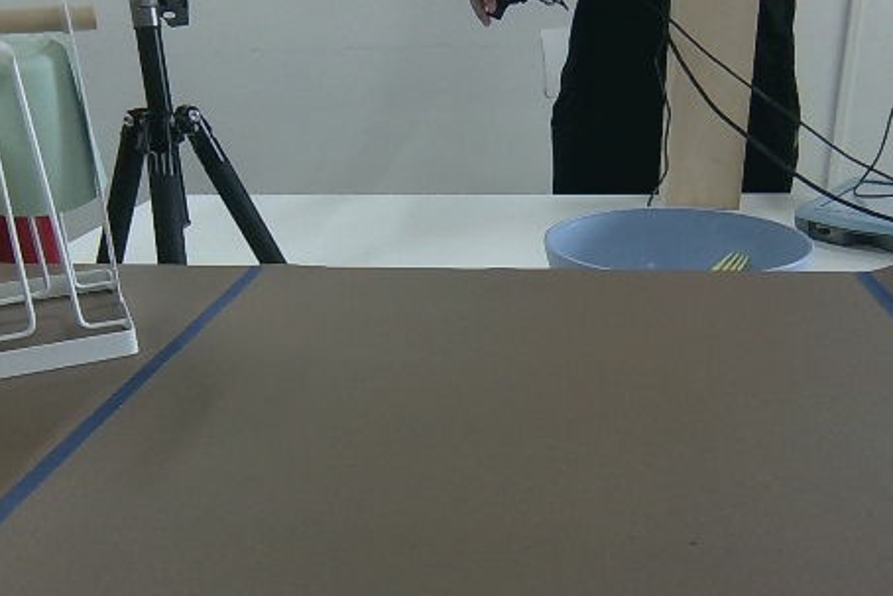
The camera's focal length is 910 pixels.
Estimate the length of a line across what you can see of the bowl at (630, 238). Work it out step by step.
True span ≈ 19.5 cm
Edges: (545, 238), (809, 238)
Apparent span = 809 - 545 = 264 px
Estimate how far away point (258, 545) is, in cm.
32.4
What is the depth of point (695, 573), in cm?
30.1
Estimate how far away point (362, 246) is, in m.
1.054
